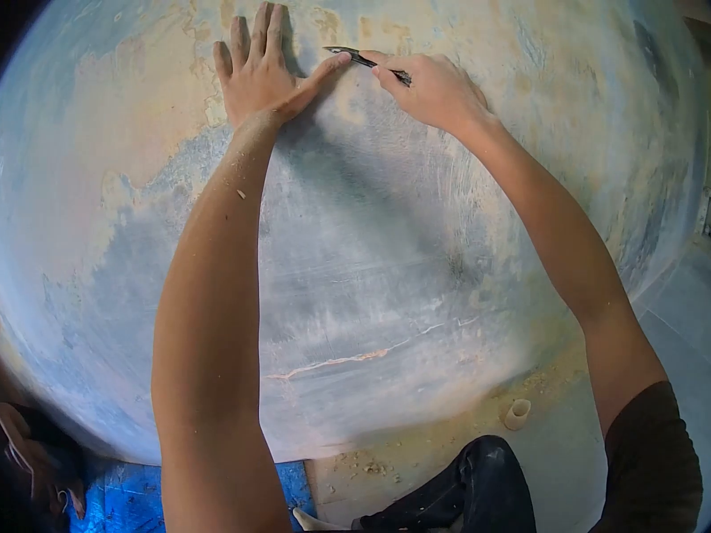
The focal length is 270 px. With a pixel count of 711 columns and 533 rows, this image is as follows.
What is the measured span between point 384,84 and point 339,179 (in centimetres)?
13.6

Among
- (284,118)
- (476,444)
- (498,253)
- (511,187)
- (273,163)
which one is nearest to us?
(511,187)

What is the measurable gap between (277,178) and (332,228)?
103 millimetres

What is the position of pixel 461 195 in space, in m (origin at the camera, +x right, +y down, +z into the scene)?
(0.161, -0.109, 0.387)

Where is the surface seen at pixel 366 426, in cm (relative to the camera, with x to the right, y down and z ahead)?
(2.2, 42.6, 63.6)

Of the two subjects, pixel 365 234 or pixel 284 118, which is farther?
pixel 365 234

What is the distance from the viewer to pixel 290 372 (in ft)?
1.582

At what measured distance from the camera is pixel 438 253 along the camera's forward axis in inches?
16.79

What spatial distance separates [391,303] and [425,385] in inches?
11.36

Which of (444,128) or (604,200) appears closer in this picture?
(444,128)

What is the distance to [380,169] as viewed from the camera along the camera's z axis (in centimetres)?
34.7

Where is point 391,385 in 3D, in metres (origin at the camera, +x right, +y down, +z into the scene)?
(0.077, 0.269, 0.570)

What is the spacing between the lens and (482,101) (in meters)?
0.234

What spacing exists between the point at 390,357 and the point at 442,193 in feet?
1.078

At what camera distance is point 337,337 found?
1.521 ft

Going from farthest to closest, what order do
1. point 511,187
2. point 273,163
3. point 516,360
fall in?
point 516,360
point 273,163
point 511,187

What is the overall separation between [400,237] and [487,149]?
0.654ft

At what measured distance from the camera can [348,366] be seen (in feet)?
1.673

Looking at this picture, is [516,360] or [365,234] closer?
[365,234]

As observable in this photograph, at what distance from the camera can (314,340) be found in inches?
17.96

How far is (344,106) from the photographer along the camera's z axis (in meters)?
0.298

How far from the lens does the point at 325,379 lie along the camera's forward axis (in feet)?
1.675

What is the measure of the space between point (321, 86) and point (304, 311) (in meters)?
0.324
